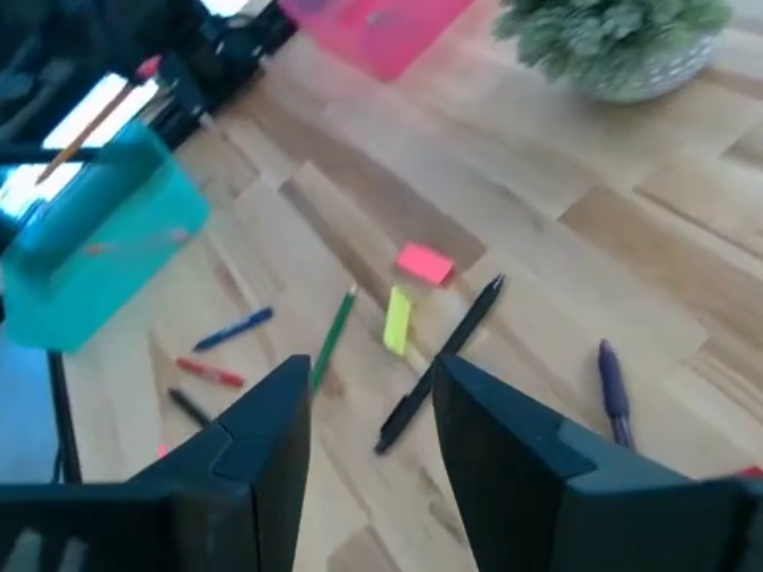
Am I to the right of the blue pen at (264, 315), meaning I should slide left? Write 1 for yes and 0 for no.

1

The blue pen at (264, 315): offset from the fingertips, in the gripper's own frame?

6.8 cm to the left, then 12.5 cm down, then 31.7 cm forward

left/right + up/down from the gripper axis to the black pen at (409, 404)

4.2 cm to the right, then 13.7 cm down

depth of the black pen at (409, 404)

34.2 cm

